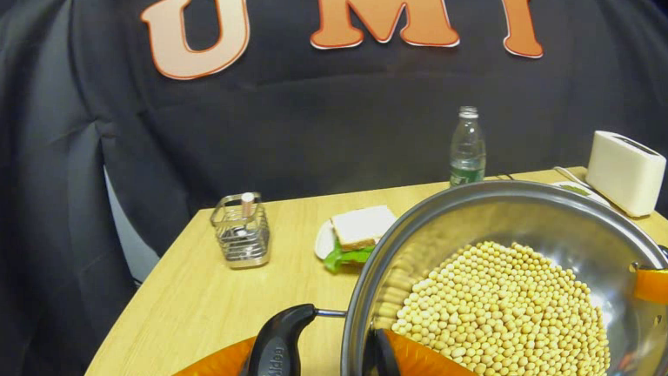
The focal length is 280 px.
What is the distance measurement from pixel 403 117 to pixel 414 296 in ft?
1.832

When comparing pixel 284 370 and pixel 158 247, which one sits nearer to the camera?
pixel 284 370

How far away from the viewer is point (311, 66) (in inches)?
23.35

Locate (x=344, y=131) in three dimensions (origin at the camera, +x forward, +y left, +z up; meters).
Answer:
(0.673, -0.028, 0.157)

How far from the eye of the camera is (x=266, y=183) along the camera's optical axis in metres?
0.746

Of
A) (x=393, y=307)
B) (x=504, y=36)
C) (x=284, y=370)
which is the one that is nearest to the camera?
(x=284, y=370)

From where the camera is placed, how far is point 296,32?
21.57 inches

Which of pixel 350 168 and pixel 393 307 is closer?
pixel 393 307

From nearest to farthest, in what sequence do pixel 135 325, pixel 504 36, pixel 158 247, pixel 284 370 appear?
pixel 284 370
pixel 135 325
pixel 504 36
pixel 158 247

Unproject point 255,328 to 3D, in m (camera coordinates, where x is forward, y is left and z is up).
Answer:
(0.272, 0.089, -0.183)

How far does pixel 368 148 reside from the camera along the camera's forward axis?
68.9 centimetres

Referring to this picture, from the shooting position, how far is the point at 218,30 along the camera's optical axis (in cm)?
52.3

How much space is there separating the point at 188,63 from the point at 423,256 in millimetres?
699

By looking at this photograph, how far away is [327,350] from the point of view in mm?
256

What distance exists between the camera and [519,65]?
0.521 meters

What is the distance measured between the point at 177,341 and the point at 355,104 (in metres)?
0.633

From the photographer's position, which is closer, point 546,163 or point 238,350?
point 238,350

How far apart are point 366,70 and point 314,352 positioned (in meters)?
0.628

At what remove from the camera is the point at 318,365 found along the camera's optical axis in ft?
0.770

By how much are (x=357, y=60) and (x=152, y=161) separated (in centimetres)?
63.7

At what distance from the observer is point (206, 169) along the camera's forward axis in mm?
730

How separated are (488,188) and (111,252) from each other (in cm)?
82.2

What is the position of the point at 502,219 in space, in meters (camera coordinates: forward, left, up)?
(0.196, -0.137, -0.027)
